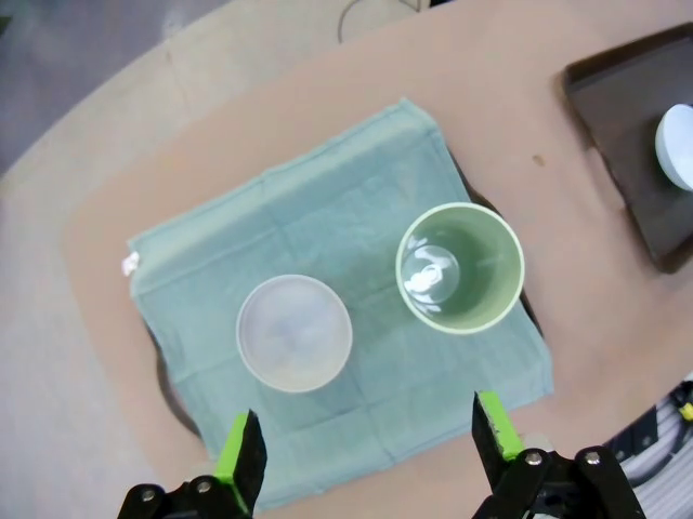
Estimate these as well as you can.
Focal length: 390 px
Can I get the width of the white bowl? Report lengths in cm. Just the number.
11.5
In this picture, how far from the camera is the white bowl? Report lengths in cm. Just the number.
39.4
